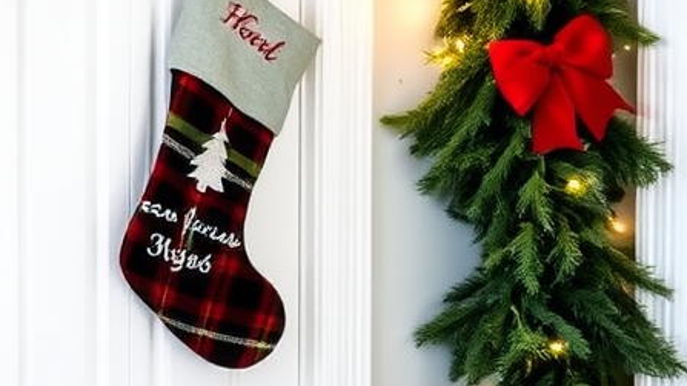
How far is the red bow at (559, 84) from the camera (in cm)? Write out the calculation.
Edges: (565, 24), (600, 139)
True size ≈ 16.8 cm
Size in pixels = √((600 − 565)² + (139 − 24)²) = 120 px
Focal length ≈ 2370 px
Distance from the camera = focal length × true size / size in pixels = 2370 × 16.8 / 120 = 331.8 cm
